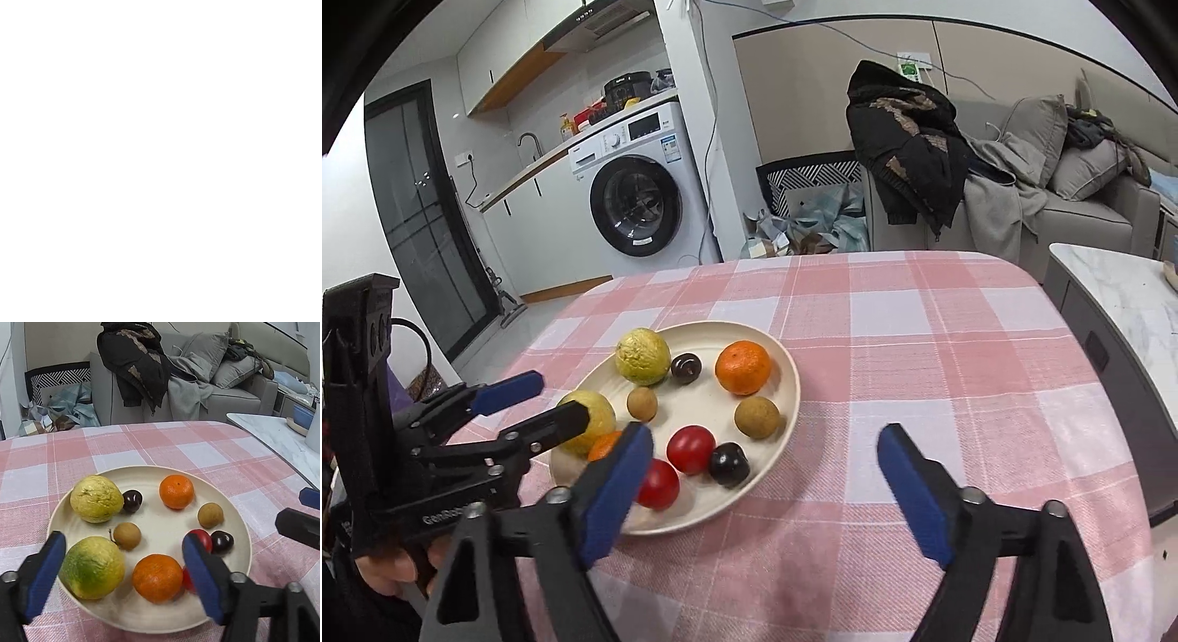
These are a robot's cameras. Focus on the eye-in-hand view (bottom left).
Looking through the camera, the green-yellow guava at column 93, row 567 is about 127 mm away.
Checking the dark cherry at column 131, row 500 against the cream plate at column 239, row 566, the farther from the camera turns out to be the dark cherry.
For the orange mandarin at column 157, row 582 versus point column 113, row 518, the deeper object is point column 113, row 518.
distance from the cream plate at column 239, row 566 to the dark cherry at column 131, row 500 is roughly 130 mm
